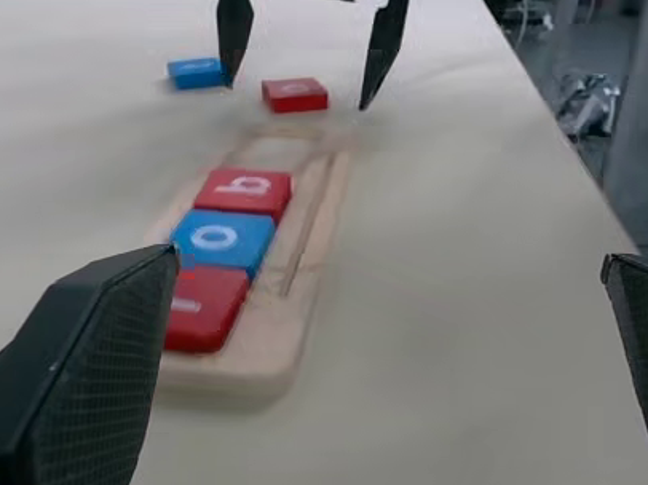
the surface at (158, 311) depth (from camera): 3.7 inches
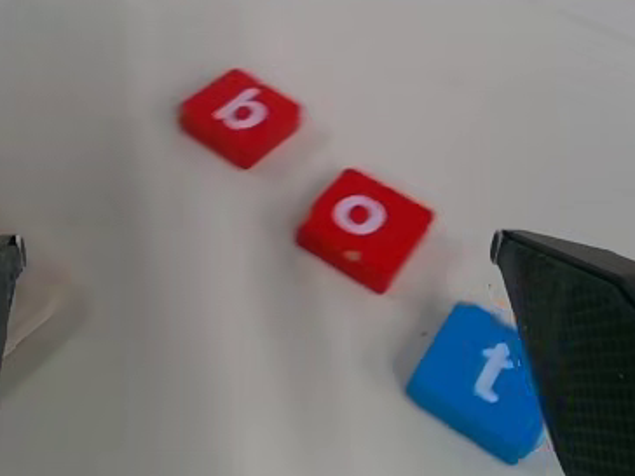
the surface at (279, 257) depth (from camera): 7.8 inches
